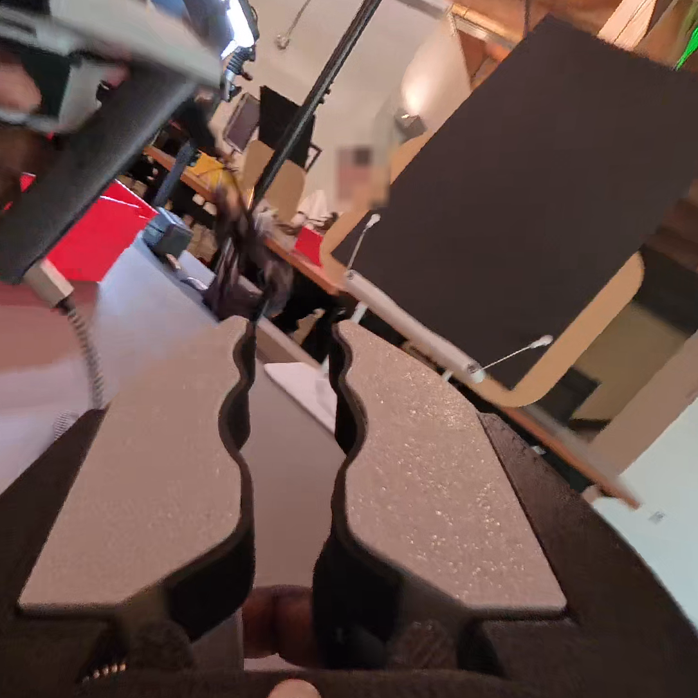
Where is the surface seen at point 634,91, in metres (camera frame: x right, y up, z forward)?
(0.342, 0.315, 0.684)

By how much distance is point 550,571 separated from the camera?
0.071 metres

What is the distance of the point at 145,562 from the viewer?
65 millimetres

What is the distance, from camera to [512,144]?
688mm

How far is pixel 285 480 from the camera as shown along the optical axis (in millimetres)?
458

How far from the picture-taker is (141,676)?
0.165 feet

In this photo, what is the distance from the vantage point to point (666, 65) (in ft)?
2.257

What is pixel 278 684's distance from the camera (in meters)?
0.051

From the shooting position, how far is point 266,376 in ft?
2.143

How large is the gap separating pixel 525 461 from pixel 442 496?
0.057 ft

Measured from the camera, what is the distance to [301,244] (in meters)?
2.286

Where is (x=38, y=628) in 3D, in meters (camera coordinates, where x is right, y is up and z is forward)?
(-0.037, -0.033, 0.057)

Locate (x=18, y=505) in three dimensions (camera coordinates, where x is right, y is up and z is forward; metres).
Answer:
(-0.049, -0.023, 0.070)
